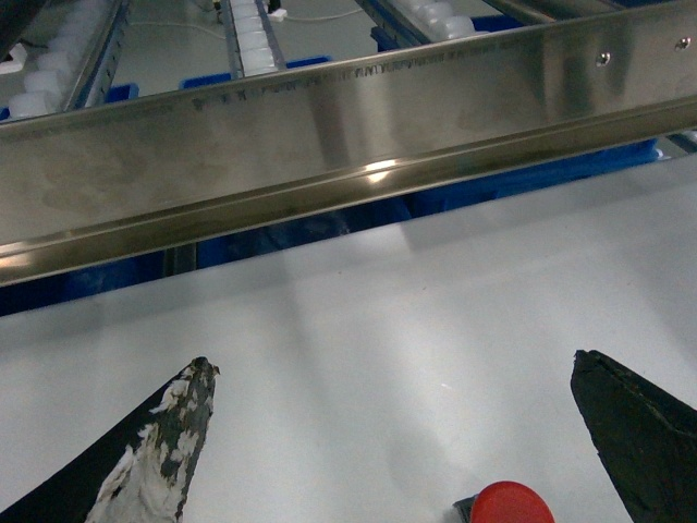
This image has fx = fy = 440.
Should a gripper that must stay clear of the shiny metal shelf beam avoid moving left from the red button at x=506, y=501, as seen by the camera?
yes
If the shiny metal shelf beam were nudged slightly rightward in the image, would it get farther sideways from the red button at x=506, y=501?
no
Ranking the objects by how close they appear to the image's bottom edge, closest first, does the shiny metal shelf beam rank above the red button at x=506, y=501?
no
